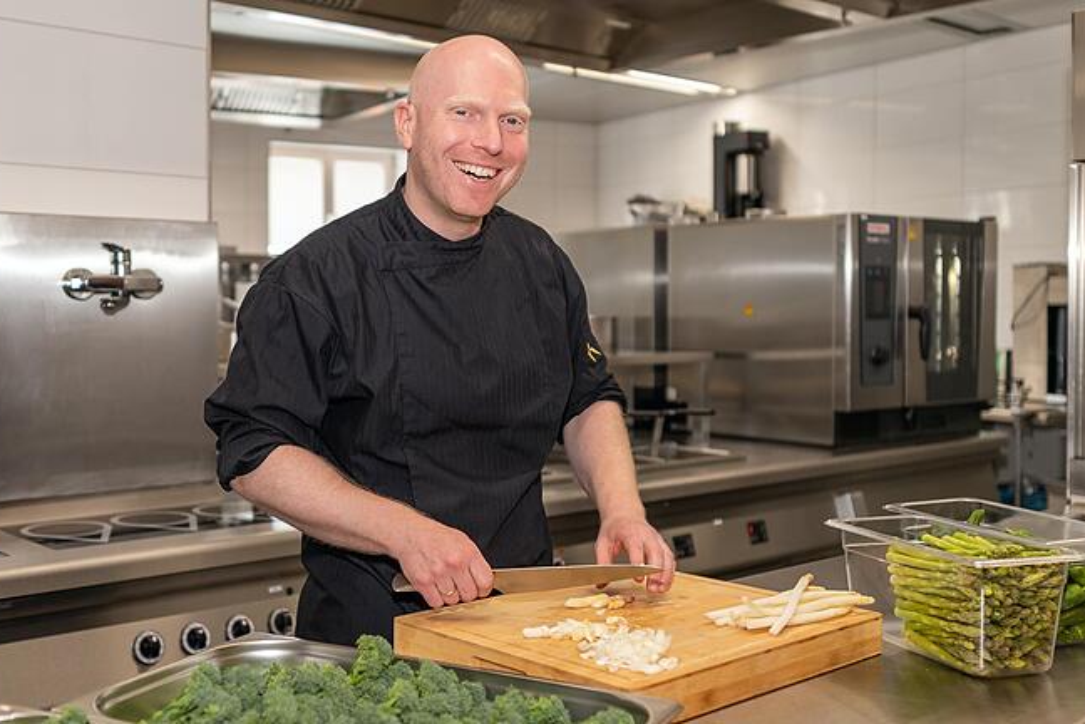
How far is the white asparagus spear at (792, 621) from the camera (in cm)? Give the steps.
Edge pixels: (739, 625), (852, 611)
Actual size ≈ 12.9 cm
Size in pixels = √((852 − 739)² + (625 − 611)²) = 114 px
Focal length ≈ 1270 px
Distance from the camera = focal length × actual size ÷ size in pixels = 1270 × 12.9 ÷ 114 = 143.7 cm
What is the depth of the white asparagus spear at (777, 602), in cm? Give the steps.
Edge pixels: (707, 617), (856, 592)
Actual size ≈ 17.8 cm
Size in pixels = √((856 − 707)² + (617 − 592)²) = 151 px
Distance from the camera = focal length × actual size ÷ size in pixels = 1270 × 17.8 ÷ 151 = 149.7 cm
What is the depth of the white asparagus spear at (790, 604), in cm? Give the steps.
Edge pixels: (808, 573), (775, 635)
Actual size ≈ 8.0 cm
Size in pixels = √((808 − 775)² + (635 − 573)²) = 70 px
Distance from the camera = focal length × actual size ÷ size in pixels = 1270 × 8.0 ÷ 70 = 145.1 cm
